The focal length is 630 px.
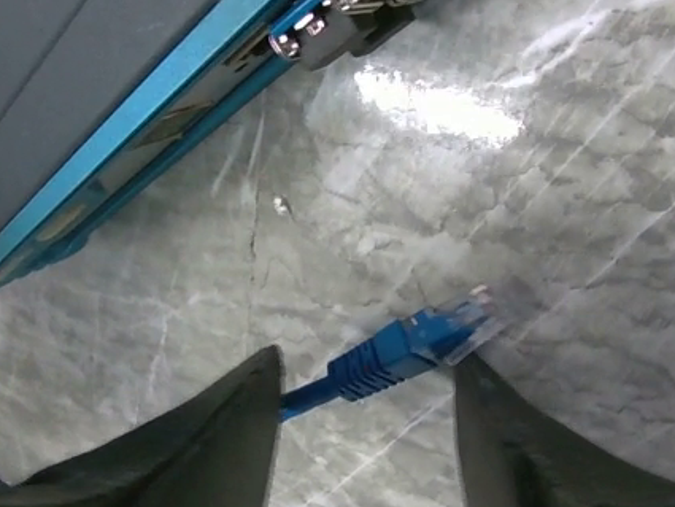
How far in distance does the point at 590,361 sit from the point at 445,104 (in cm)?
6.2

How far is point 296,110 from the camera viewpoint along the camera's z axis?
0.481 ft

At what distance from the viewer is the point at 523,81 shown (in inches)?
4.53

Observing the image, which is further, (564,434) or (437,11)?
(437,11)

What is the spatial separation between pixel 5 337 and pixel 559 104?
0.857 ft

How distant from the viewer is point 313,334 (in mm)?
173

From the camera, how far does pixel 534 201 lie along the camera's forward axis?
12.2 centimetres

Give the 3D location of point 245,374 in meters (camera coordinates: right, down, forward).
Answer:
(-0.018, 0.024, 0.125)

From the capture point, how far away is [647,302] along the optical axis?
11.7 cm

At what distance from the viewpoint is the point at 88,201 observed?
0.151 m

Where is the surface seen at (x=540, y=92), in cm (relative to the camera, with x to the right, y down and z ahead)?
(3.7, -3.0, 11.4)

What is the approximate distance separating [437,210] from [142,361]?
140 millimetres

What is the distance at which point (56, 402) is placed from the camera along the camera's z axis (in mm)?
284

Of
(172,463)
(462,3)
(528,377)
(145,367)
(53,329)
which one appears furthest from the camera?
(53,329)

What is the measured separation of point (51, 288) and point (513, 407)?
19.7cm

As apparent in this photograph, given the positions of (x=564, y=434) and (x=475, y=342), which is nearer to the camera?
(x=564, y=434)

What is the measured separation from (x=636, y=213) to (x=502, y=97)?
0.033 m

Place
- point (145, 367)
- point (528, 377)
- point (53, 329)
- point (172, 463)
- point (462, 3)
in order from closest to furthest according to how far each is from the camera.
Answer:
point (172, 463)
point (462, 3)
point (528, 377)
point (145, 367)
point (53, 329)

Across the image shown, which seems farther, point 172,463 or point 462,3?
point 462,3

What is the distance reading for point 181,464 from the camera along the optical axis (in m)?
0.082

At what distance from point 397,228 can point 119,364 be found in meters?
0.143

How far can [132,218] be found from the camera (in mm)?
198

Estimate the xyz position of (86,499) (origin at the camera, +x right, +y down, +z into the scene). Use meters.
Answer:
(-0.024, 0.024, 0.061)
